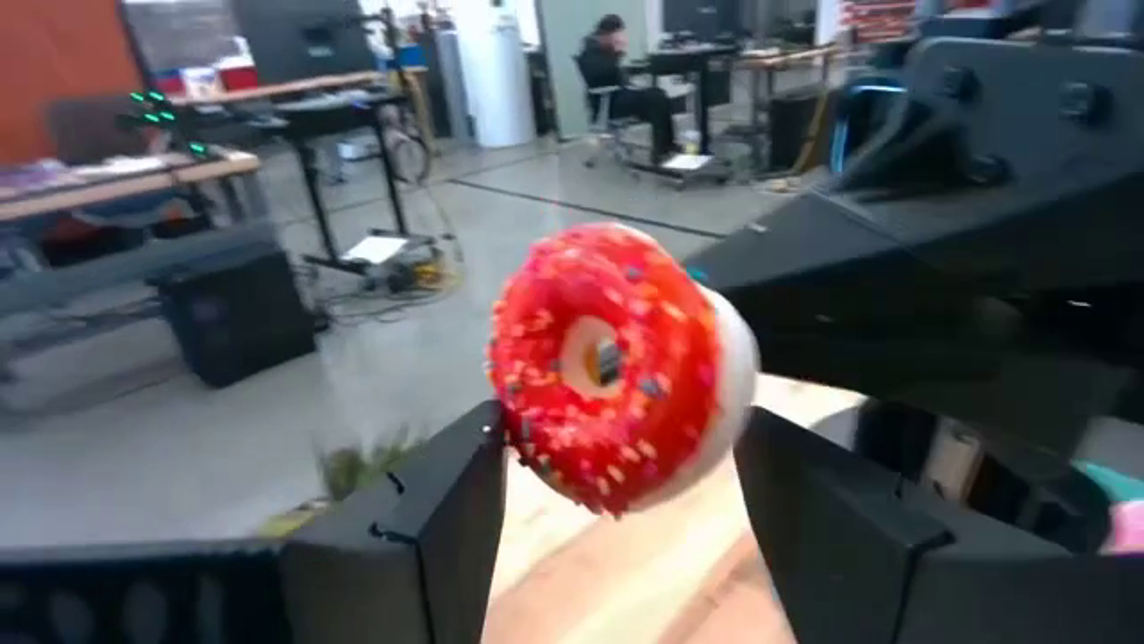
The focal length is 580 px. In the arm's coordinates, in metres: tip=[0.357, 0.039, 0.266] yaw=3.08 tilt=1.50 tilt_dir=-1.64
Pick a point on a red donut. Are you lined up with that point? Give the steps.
Red donut: at (608, 365)
Going straight down, the gripper lands at: (630, 428)
Offset right in the picture: about -0.004 m
Offset up in the picture: about -0.008 m (measured in the arm's xy plane; from this camera angle, the point appears above the landing spot)
Picture right, in the arm's axes = (cos(yaw), sin(yaw)) = (cos(3.08), sin(3.08)) = (-0.998, 0.062)
Picture up, in the arm's axes = (-sin(yaw), cos(yaw)) = (-0.062, -0.998)
Move = offset right * picture right + offset up * picture up = -0.004 * (-0.998, 0.062) + (-0.008) * (-0.062, -0.998) = (0.004, 0.008) m
New position = tip + move = (0.357, 0.039) + (0.004, 0.008) = (0.361, 0.047) m
Distance to move = sqrt(0.004^2 + 0.008^2) = 0.009 m
Lined up (within 0.02 m)? 0.009 < 0.02, so yes
